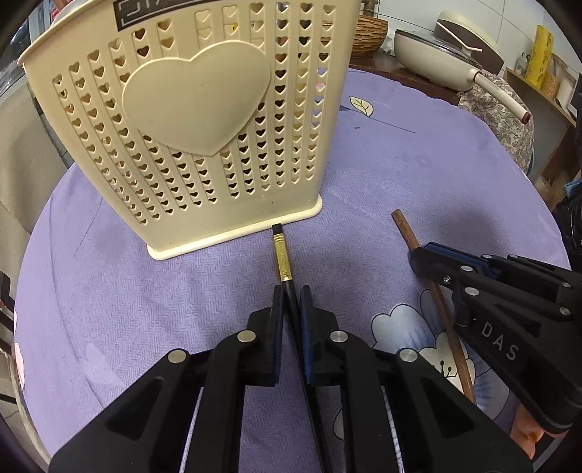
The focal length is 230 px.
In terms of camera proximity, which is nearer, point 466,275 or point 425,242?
point 466,275

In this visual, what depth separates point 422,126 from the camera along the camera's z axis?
24.3 centimetres

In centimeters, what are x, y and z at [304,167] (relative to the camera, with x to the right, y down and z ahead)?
(0.7, -3.7, 11.8)

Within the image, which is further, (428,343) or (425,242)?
(425,242)

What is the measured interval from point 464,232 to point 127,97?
0.765 feet

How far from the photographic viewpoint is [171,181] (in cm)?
9.3

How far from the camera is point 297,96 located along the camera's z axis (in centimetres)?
7.9

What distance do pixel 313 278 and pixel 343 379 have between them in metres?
0.07

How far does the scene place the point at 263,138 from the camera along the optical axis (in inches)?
3.65

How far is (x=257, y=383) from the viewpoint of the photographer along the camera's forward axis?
67 mm

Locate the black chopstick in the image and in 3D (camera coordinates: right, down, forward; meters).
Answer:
(282, 254), at (-0.005, 0.011, 0.138)

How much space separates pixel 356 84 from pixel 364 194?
0.891 feet

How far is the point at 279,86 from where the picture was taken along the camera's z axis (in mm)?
74

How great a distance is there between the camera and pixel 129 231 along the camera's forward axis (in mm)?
150

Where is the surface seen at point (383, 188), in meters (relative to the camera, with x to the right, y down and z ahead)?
(0.078, -0.041, 0.177)

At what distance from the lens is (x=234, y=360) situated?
6.6 cm

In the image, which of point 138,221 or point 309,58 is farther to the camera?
point 138,221

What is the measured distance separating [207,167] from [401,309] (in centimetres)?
13.4

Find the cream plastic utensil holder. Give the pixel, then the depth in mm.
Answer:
(202,136), 80 mm
